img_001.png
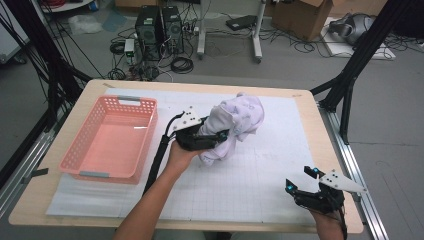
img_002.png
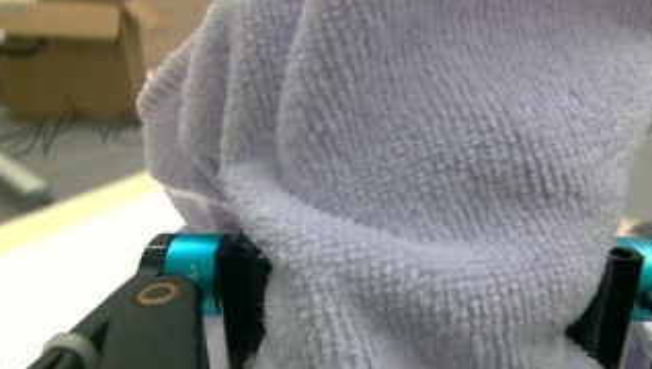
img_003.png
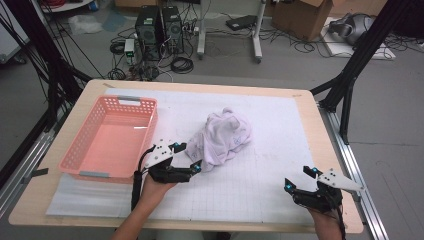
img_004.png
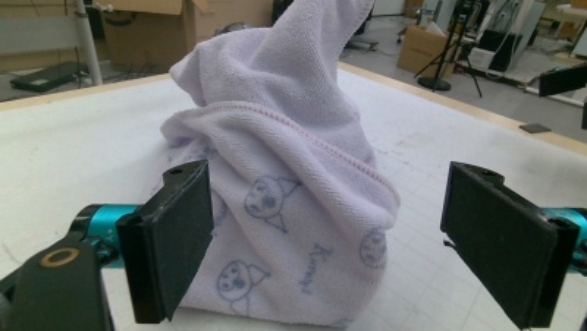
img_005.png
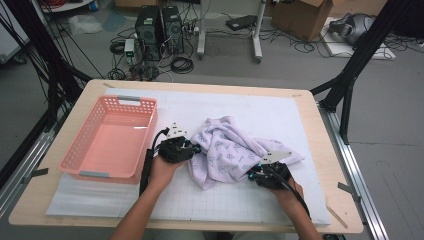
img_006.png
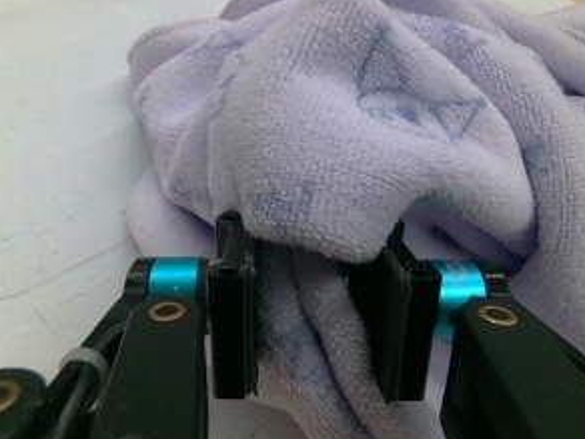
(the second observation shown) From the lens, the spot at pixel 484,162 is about 0.059m away.
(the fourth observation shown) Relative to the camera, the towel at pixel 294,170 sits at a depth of 0.152m.
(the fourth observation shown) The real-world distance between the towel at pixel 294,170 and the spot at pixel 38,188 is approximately 0.194m.
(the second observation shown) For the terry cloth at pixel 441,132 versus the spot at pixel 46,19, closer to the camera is the terry cloth at pixel 441,132.
